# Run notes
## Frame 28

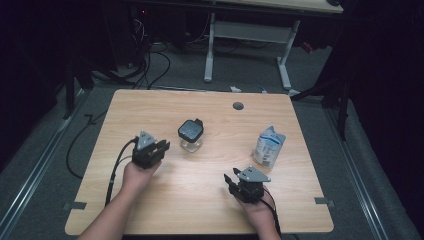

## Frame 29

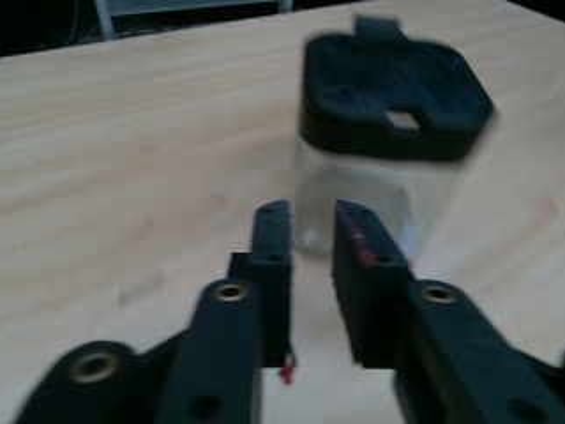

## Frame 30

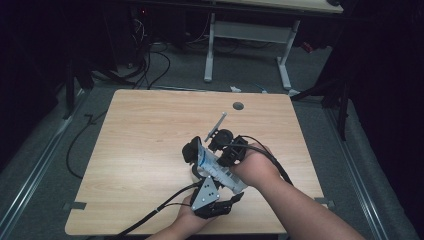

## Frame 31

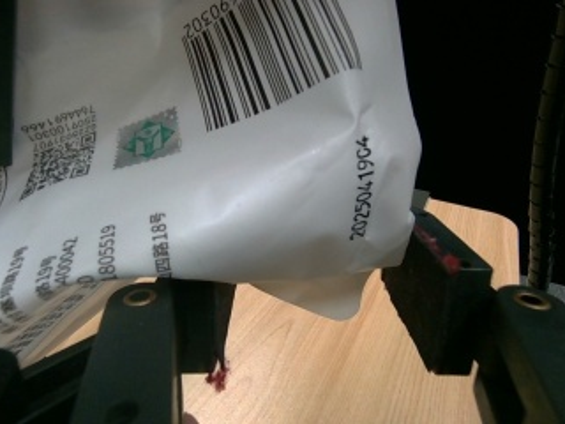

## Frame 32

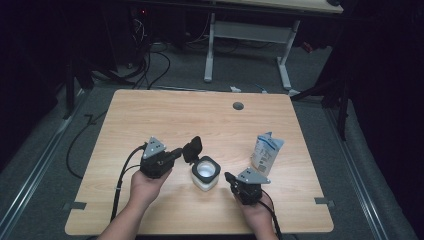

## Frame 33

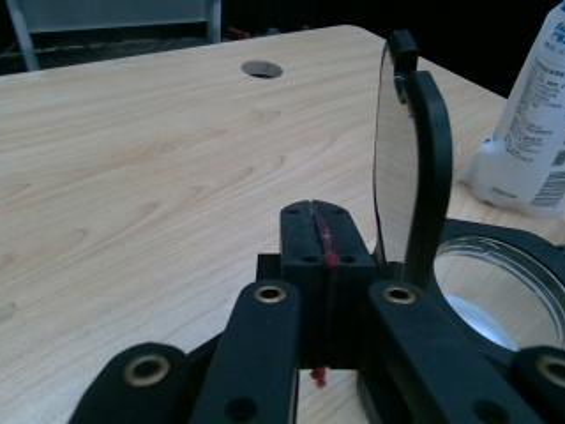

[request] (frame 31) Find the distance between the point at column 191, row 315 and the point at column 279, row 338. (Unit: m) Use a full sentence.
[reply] The distance separating the point at column 191, row 315 and the point at column 279, row 338 is roughly 0.170 m.
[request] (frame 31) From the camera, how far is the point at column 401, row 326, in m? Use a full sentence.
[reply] Along the camera's viewing axis, the point at column 401, row 326 is 0.245 m out.
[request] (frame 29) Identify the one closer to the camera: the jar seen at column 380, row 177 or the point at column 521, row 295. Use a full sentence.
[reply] For the jar seen at column 380, row 177 versus the point at column 521, row 295, closer to the camera is the jar seen at column 380, row 177.
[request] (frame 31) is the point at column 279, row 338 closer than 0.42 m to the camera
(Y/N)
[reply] Y.
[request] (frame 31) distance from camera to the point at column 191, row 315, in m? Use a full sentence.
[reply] From the lens, the point at column 191, row 315 is about 0.073 m away.
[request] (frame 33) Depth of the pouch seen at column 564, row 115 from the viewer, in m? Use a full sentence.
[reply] From where the picture was taken, the pouch seen at column 564, row 115 is about 0.266 m away.
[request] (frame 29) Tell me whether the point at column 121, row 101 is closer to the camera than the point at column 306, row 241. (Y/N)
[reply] N.
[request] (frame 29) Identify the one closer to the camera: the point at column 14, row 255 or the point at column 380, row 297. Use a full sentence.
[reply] Weighing the point at column 14, row 255 against the point at column 380, row 297 for camera distance, the nearer is the point at column 380, row 297.
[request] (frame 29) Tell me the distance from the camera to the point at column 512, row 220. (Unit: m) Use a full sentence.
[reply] The estimated depth of the point at column 512, row 220 from the camera is 0.228 m.
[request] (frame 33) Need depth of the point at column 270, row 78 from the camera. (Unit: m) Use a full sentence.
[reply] The distance between the lens and the point at column 270, row 78 is 0.439 m.
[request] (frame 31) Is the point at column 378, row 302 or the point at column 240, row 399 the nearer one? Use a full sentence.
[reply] For the point at column 378, row 302 versus the point at column 240, row 399, closer to the camera is the point at column 240, row 399.
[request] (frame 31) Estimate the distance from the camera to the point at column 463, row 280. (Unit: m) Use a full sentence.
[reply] Seen from the camera, the point at column 463, row 280 lies at a depth of 0.070 m.
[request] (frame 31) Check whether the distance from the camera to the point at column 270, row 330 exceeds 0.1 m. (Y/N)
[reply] Y.
